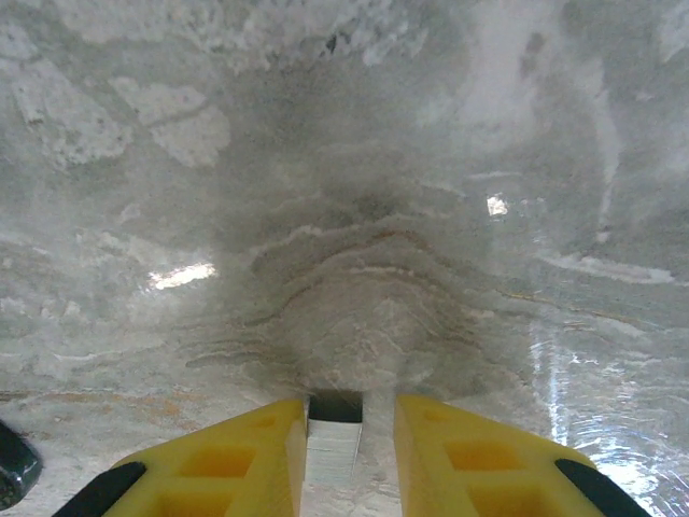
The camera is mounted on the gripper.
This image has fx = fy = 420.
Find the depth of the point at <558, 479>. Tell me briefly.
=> Depth: 58 millimeters.
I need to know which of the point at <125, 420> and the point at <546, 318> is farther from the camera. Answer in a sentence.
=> The point at <125, 420> is deeper.
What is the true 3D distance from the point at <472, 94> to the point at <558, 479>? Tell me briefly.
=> Best guess: 56 millimeters.
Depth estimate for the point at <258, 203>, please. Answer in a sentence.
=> Its depth is about 69 millimeters.
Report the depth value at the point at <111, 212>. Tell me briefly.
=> 71 millimeters or so.
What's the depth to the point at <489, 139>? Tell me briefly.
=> Looks like 63 millimeters.
